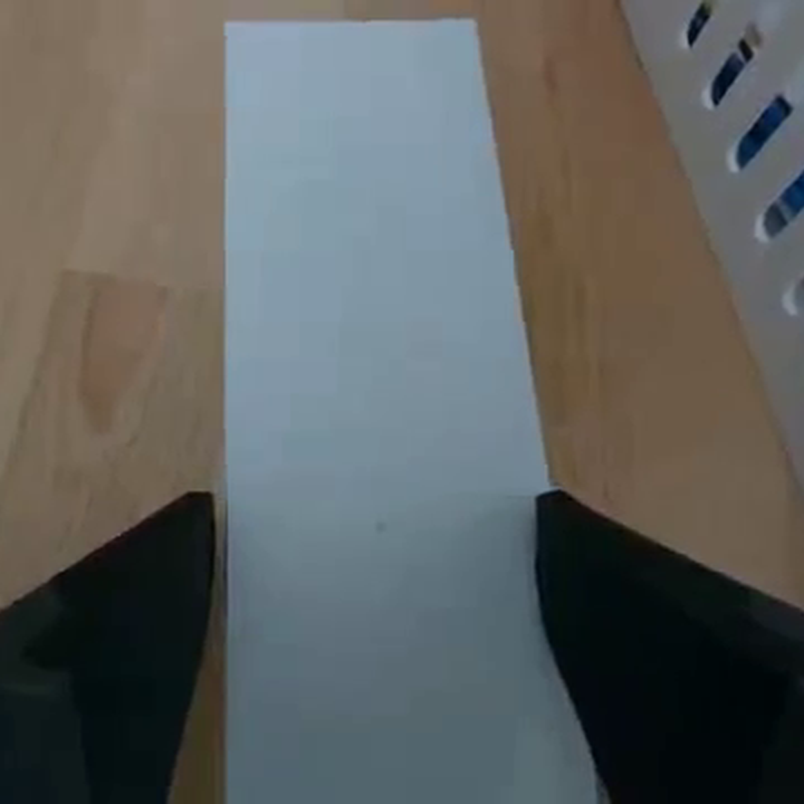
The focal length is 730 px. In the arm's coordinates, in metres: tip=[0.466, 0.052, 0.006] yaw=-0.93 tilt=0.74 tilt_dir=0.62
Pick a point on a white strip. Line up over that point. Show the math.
White strip: at (396, 702)
Spot straight below the gripper: (377, 528)
Error right in the picture ≈ 0.001 m
Error up in the picture ≈ -0.024 m
Picture right, in the arm's axes = (cos(yaw), sin(yaw)) = (cos(-0.93), sin(-0.93)) = (0.598, -0.802)
Picture up, in the arm's axes = (-sin(yaw), cos(yaw)) = (0.802, 0.598)
Move = error right · picture right + error up · picture up = 0.001 · (0.598, -0.802) + (-0.024) · (0.802, 0.598) = (-0.019, -0.015) m
New position = tip + move = (0.466, 0.052) + (-0.019, -0.015) = (0.447, 0.037) m
Length of the move = √((-0.019)² + (-0.015)²) = 0.024 m
Lined up before the move (within 0.02 m)? 0.024 ≥ 0.02, so no
